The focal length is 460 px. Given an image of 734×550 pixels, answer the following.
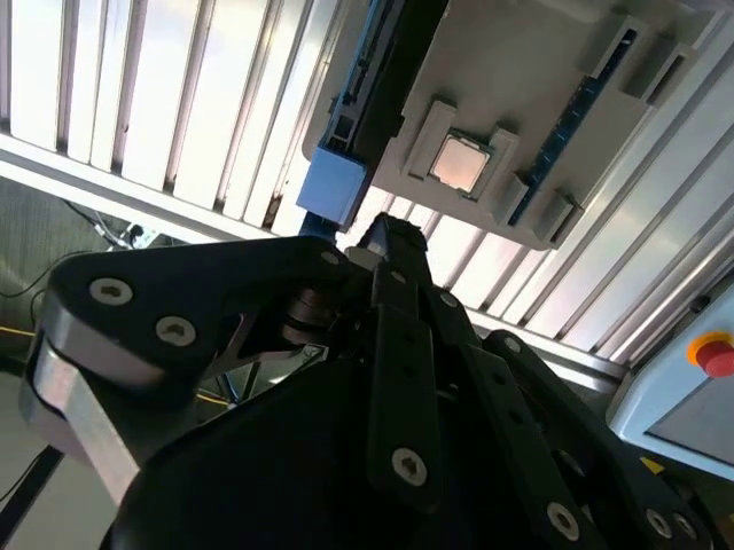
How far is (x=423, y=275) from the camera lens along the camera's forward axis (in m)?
0.13

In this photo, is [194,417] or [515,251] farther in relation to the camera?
[515,251]

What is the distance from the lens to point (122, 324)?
0.07 metres

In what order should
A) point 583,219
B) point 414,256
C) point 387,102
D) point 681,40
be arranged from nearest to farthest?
1. point 414,256
2. point 387,102
3. point 681,40
4. point 583,219

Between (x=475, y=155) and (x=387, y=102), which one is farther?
(x=475, y=155)

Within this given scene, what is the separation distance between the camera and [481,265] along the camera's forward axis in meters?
0.38

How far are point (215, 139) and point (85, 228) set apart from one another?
1.21 m

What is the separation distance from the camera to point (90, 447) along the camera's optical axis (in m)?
0.07

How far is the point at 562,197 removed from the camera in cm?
32.5

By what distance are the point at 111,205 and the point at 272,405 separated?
13.76 inches

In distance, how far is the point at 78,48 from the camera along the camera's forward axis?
0.988 feet

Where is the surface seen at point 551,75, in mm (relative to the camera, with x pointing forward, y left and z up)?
(292, -120, 128)

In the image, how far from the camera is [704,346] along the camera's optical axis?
0.37m

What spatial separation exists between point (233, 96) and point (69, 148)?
0.14 meters

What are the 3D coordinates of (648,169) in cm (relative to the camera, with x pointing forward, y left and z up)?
(33.3, -20.9, 7.7)

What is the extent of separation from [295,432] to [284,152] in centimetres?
29.3

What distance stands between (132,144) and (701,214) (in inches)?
17.21

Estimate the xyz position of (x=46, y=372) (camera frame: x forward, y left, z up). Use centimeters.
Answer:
(7.4, 5.2, -1.6)

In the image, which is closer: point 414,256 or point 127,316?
point 127,316

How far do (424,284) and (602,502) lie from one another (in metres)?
0.06

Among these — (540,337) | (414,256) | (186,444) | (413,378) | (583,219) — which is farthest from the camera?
(540,337)

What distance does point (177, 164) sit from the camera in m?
0.35

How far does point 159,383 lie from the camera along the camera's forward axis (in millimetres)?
68
